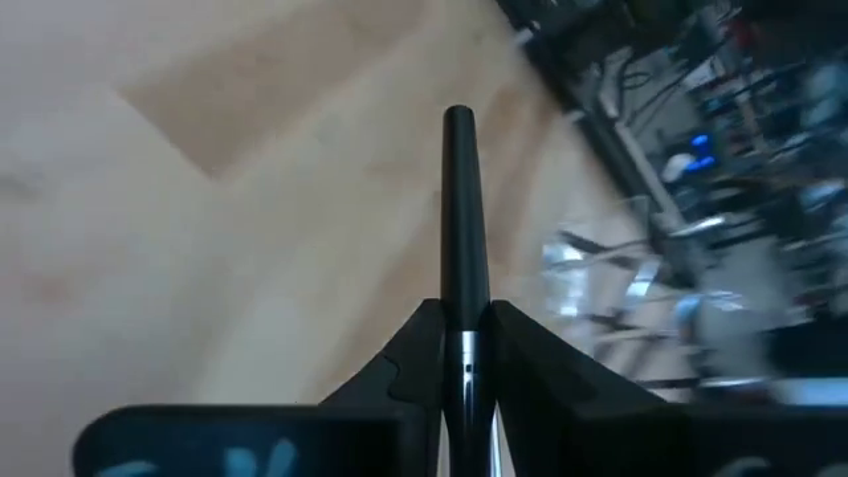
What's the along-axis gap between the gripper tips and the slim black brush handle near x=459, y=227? 0.2 inches.
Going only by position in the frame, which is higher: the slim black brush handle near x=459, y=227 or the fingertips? The slim black brush handle near x=459, y=227.
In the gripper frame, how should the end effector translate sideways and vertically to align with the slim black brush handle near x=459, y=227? 0.1 inches to the left, 0.8 inches up.
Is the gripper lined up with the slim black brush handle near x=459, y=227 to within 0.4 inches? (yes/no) No.
